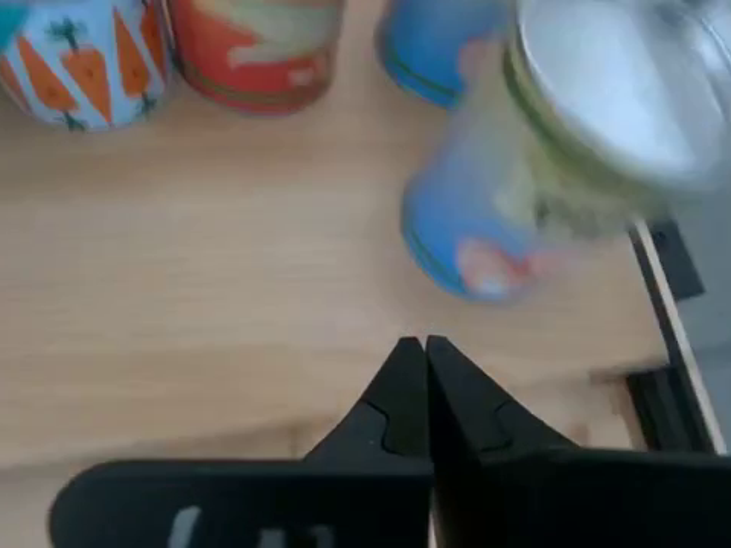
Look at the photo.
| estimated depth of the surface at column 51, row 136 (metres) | 0.18 |
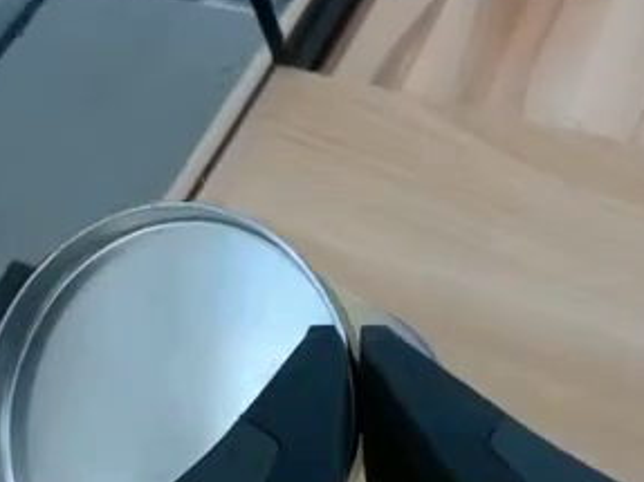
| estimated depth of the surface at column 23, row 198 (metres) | 1.58 |
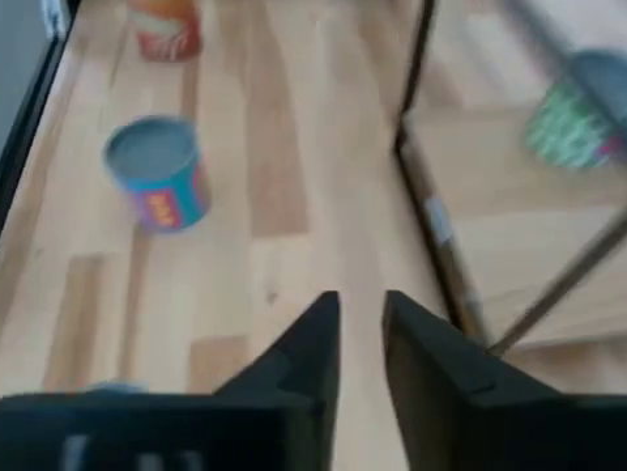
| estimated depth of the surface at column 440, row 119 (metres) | 0.35 |
